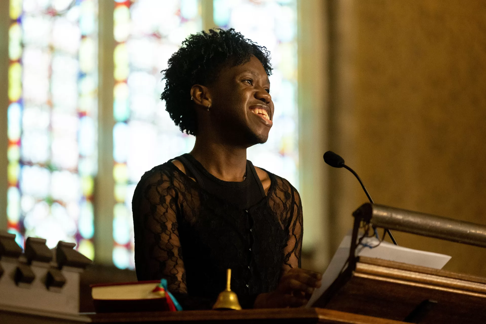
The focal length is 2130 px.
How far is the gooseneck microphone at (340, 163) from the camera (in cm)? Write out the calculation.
Opposite edges: (323, 155), (397, 244)
Physical span parallel to the image plane ≈ 28.6 cm
Span in pixels = √((397 - 323)² + (244 - 155)²) = 116 px
Distance = focal length · physical span / span in pixels = 2130 · 28.6 / 116 = 525.2 cm
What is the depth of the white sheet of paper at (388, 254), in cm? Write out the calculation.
Opposite edges: (309, 299), (451, 257)
Physical span parallel to the image plane ≈ 33.1 cm
Span in pixels = √((451 - 309)² + (299 - 257)²) = 148 px
Distance = focal length · physical span / span in pixels = 2130 · 33.1 / 148 = 476.4 cm
